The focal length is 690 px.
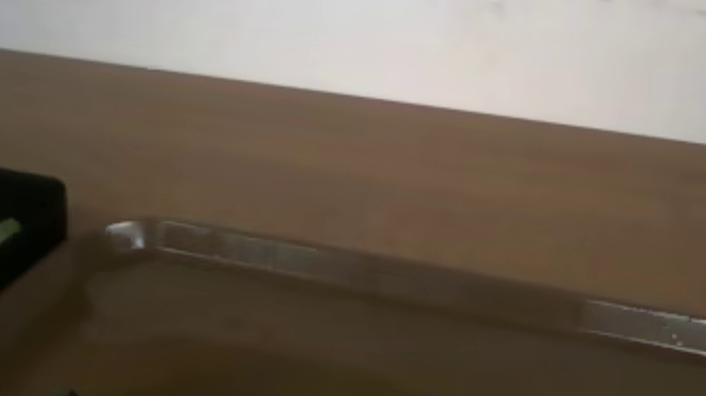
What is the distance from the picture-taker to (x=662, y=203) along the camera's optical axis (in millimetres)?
490

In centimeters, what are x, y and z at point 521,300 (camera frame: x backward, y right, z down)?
(-37.9, 9.5, 5.7)

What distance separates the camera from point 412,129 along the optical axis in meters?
0.595

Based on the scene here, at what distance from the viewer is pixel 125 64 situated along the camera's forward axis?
0.717 metres

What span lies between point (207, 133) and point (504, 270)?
284mm

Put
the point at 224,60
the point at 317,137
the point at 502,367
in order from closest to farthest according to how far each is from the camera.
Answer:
1. the point at 502,367
2. the point at 317,137
3. the point at 224,60

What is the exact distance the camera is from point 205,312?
381 millimetres

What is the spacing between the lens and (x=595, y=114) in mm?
598

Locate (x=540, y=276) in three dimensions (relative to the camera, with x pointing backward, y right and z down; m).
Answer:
(-0.410, 0.115, 0.048)

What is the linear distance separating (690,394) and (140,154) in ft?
1.358

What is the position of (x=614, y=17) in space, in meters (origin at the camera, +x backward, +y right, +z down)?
(-0.554, 0.220, -0.152)

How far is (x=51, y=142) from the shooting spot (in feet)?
1.836

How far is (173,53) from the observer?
27.37 inches

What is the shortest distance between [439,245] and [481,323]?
77mm

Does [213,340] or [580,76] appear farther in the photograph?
[580,76]

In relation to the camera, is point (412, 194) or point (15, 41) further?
point (15, 41)

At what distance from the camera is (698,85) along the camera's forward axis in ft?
1.836

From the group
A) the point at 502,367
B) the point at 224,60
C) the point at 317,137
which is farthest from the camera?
the point at 224,60

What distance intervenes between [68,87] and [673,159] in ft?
1.802

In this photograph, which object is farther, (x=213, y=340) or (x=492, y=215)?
(x=492, y=215)

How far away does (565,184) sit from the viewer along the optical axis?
513 millimetres

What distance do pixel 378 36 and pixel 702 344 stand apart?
15.36 inches

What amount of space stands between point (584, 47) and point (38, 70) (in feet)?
1.713
